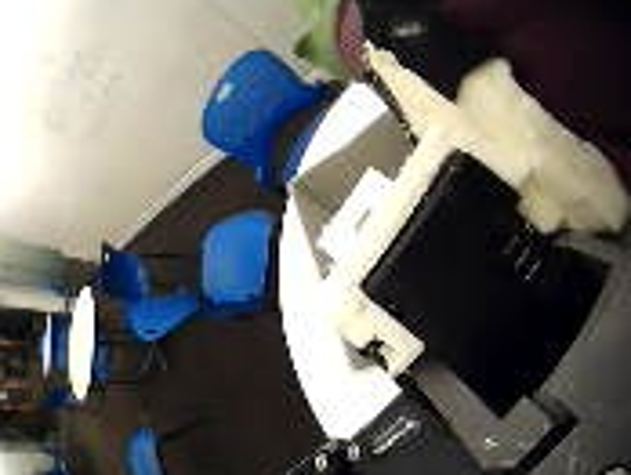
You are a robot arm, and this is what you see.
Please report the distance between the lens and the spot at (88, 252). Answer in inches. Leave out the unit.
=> 121.8
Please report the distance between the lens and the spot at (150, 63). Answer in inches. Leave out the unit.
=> 54.8
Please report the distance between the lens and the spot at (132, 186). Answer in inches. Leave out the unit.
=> 92.5
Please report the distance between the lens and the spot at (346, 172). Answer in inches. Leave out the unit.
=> 19.9
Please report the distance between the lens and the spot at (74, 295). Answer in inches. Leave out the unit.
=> 142.2
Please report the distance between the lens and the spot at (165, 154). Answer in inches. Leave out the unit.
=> 84.2
